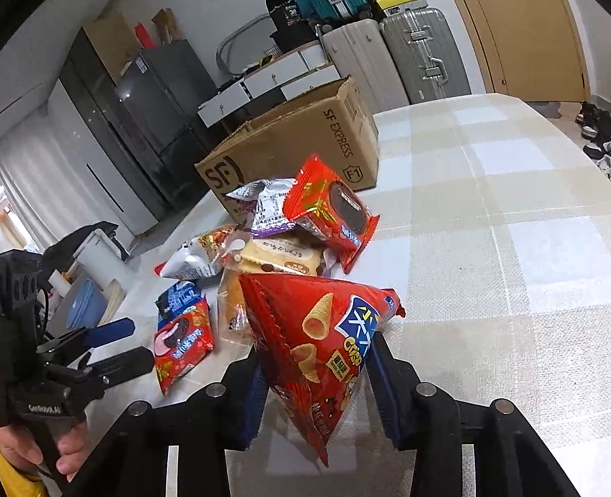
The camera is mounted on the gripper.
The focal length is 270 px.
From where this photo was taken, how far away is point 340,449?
Approx. 4.5 inches
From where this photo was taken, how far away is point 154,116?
Approx. 72.8 inches
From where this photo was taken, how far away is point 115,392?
Approx. 9.6 inches
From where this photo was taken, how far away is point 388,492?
Approx. 3.3 inches
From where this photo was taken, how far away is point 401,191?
Approx. 10.4 inches
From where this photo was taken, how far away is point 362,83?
Approx. 52.7 inches
